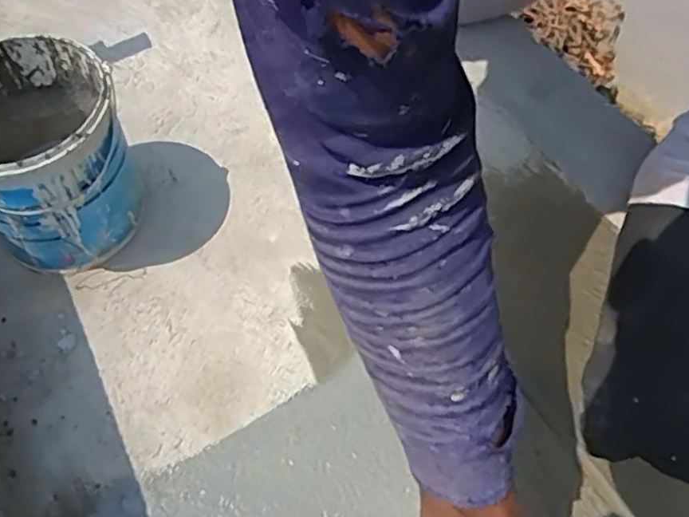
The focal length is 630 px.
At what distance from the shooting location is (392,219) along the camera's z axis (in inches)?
12.14

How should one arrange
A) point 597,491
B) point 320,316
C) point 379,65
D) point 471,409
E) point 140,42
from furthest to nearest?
point 140,42 → point 320,316 → point 597,491 → point 471,409 → point 379,65

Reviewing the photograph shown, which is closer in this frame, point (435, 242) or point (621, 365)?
point (435, 242)

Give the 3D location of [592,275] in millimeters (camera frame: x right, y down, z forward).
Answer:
(174, 11, 482)

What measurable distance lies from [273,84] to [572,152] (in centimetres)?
28.0

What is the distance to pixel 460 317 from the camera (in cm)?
34.0

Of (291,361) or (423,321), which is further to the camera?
(291,361)

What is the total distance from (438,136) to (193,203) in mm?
481

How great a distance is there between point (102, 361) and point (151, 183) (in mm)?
228

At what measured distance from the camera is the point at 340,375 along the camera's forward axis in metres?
0.629

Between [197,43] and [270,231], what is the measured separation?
13.18 inches

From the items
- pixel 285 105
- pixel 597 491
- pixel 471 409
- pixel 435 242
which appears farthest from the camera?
pixel 597 491

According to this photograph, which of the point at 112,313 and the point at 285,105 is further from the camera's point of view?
the point at 112,313

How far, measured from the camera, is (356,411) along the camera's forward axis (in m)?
0.612

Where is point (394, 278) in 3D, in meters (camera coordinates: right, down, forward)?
(0.023, 0.009, 0.321)

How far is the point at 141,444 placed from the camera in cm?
57.8

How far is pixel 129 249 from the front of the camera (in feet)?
2.241

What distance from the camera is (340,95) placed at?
0.265 meters

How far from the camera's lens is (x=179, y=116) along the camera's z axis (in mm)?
789

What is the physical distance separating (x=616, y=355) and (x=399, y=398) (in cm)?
13.9

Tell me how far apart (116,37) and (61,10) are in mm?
106

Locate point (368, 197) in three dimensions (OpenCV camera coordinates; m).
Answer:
(0.010, -0.030, 0.303)

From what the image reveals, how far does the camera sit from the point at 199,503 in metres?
0.560
